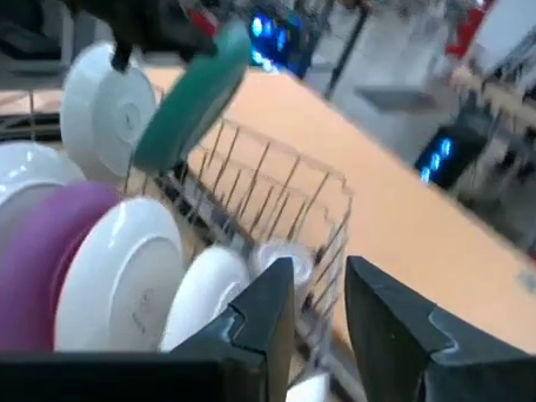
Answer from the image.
The nearer to the camera, of the white plate at (8, 175) and the green plate at (196, 100), is the white plate.
End to end, the green plate at (196, 100) spans about 8.6 inches.
As the crow flies, the white plate at (8, 175) to the green plate at (196, 100) is 8.1 inches.
